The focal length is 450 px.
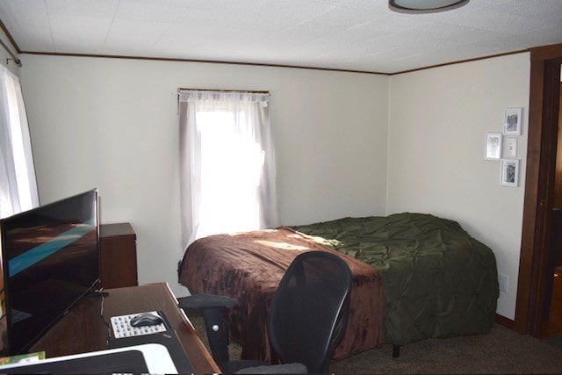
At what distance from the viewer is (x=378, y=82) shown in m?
5.05

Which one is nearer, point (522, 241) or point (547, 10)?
point (547, 10)

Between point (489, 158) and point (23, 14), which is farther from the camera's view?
point (489, 158)

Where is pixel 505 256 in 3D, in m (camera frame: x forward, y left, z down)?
(3.83, -1.93, 0.60)

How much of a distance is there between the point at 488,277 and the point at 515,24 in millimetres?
1973

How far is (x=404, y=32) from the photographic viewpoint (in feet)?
9.85

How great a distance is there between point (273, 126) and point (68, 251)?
3025 millimetres

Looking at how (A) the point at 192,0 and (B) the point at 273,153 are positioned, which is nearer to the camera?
(A) the point at 192,0

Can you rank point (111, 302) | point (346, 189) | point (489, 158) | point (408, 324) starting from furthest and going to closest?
point (346, 189) > point (489, 158) > point (408, 324) > point (111, 302)

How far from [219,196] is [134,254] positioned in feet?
3.27

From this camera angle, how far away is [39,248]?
5.12ft

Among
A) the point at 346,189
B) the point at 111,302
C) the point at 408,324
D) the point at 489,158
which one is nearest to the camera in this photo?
the point at 111,302

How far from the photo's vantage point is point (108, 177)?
13.2 feet

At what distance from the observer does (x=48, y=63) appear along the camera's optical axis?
3.76 m

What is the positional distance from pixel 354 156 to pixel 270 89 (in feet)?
4.11

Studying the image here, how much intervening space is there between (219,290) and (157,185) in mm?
1410

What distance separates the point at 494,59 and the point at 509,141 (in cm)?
74

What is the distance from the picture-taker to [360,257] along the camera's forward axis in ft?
11.3

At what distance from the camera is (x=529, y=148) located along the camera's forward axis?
357cm

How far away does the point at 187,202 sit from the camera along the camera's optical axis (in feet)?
13.8

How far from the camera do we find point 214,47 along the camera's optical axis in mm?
3578

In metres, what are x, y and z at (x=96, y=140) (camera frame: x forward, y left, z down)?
(3.98, 1.65, -0.42)

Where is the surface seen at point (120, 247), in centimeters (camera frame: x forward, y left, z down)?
(366, 132, 49)
